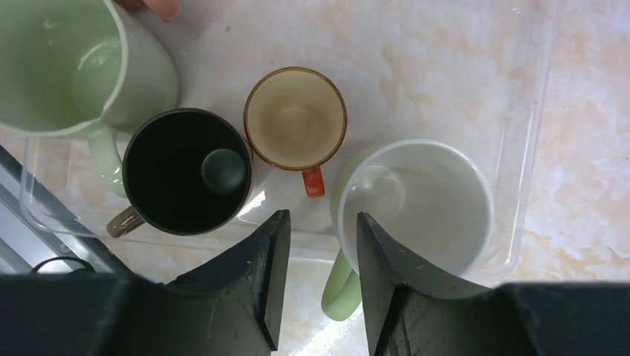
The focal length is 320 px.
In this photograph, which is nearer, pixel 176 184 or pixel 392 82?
pixel 176 184

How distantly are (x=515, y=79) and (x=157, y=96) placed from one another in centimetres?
27.7

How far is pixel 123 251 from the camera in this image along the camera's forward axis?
0.824ft

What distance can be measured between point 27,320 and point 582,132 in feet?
1.17

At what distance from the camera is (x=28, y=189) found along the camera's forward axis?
0.24m

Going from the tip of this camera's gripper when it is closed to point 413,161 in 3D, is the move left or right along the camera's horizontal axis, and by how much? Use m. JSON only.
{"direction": "right", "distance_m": 0.061}

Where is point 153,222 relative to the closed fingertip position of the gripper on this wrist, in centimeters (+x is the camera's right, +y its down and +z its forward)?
(-8.7, 0.4, 1.6)

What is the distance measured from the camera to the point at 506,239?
10.79 inches

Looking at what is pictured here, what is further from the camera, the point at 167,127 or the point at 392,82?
the point at 392,82

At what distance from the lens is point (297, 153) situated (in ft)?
0.76

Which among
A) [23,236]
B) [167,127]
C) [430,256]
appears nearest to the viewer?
[167,127]

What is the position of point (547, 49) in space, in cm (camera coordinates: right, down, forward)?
(19.2, -10.9, 26.8)

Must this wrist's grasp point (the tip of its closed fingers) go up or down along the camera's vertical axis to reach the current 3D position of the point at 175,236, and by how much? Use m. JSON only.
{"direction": "down", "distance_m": 0.028}

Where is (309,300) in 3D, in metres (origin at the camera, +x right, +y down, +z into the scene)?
(-0.009, 0.101, 0.264)

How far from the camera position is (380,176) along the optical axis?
0.846ft

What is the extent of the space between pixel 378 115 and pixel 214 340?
230 millimetres

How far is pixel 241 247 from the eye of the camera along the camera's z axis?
0.318ft

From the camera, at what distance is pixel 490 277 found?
27.5 cm

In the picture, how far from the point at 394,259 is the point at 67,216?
268 mm

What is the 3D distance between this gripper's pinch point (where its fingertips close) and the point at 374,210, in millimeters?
119

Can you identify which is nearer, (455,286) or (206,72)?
(455,286)

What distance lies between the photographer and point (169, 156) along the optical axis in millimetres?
201

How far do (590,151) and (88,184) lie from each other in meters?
0.42

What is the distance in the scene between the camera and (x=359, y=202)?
0.851ft

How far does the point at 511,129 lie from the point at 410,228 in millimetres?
128

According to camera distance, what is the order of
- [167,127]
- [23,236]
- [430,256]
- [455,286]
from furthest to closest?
[23,236]
[430,256]
[167,127]
[455,286]

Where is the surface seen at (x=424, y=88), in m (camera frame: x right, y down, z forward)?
(0.085, -0.073, 0.262)
